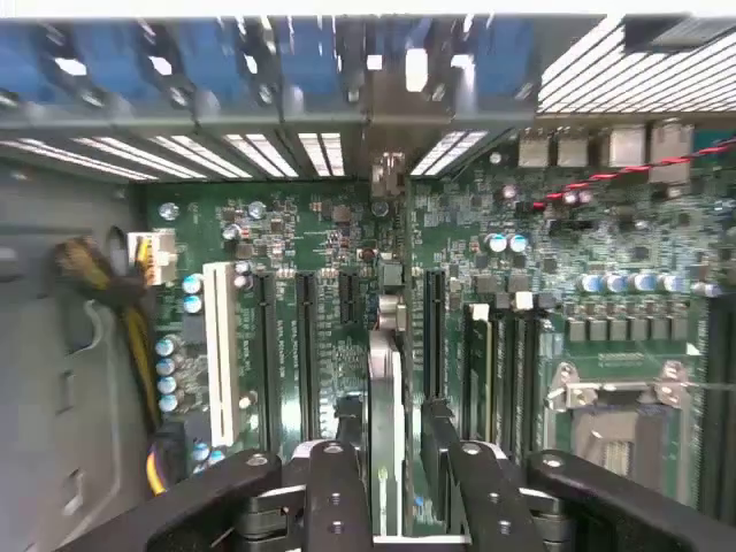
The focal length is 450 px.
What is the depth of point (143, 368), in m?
0.210
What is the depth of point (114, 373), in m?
0.195
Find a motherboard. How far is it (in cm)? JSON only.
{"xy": [499, 290], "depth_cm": 22.0}
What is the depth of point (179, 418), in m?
0.220
